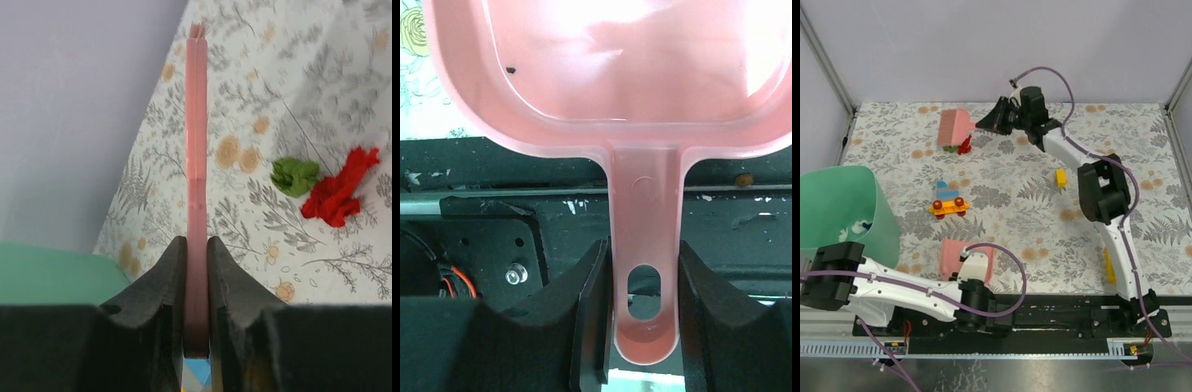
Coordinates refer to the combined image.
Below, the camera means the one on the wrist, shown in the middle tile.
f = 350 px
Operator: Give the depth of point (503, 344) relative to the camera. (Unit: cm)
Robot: Estimated at 4.5 cm.
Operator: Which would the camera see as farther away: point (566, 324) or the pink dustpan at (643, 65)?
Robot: My answer is the pink dustpan at (643, 65).
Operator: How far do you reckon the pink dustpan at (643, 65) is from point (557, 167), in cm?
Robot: About 11.1 cm apart.
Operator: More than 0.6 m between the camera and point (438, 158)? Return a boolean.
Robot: False
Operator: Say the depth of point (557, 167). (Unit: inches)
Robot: Around 8.9 in.
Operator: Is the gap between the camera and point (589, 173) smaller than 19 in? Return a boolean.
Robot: True
